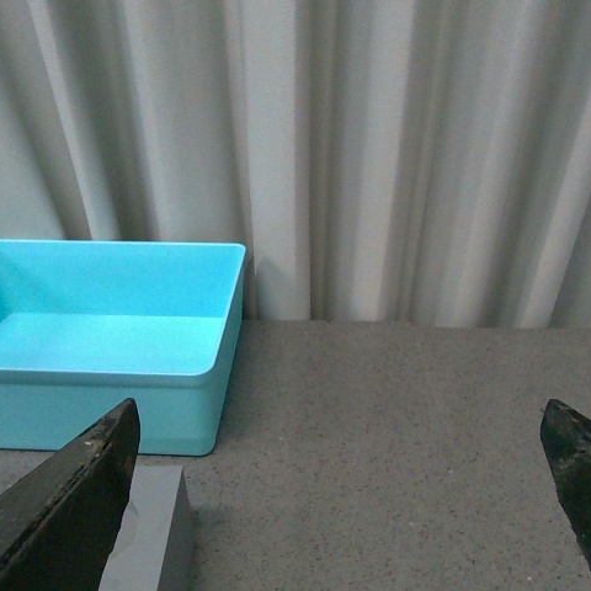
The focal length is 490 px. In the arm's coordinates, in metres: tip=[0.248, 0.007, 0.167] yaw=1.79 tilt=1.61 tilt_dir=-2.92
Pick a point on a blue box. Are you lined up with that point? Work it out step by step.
Blue box: pixel (57, 406)
Going straight down, the gripper lands: below the image
Error right in the image ≈ -0.202 m
Error up in the image ≈ 0.230 m
Image right, in the arm's axes = (cos(yaw), sin(yaw)) = (cos(1.79), sin(1.79)) = (-0.217, 0.976)
Image up, in the arm's axes = (-sin(yaw), cos(yaw)) = (-0.976, -0.217)
Move = error right × image right + error up × image up = -0.202 × (-0.217, 0.976) + 0.230 × (-0.976, -0.217) = (-0.181, -0.247) m
Goal = tip + move = (0.248, 0.007) + (-0.181, -0.247) = (0.067, -0.240) m
Distance to move = √((-0.181)² + (-0.247)²) = 0.306 m
Lined up (within 0.02 m)? 0.306 ≥ 0.02, so no
